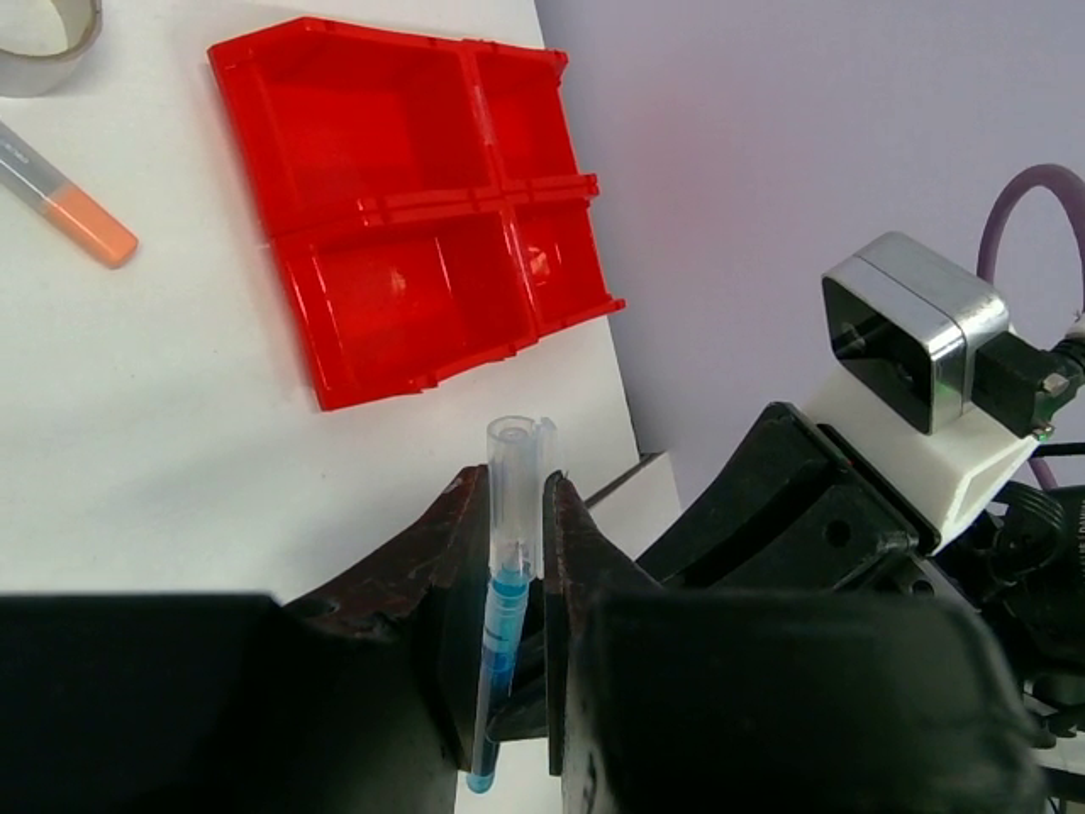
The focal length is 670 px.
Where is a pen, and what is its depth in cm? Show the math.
Pixel: (39, 185)
Endpoints: (43, 215), (71, 183)
Apparent size = √((71 - 43)² + (215 - 183)²) = 43 px
Real size ≈ 2.3 cm
Depth = focal length × real size / apparent size = 670 × 2.3 / 43 = 35.8 cm
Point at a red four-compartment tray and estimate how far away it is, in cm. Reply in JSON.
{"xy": [424, 195], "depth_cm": 47.0}
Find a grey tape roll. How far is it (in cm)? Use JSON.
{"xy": [27, 75], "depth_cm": 33.7}
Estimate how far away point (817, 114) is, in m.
0.622
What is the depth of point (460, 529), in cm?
10.6
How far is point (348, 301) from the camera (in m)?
0.503
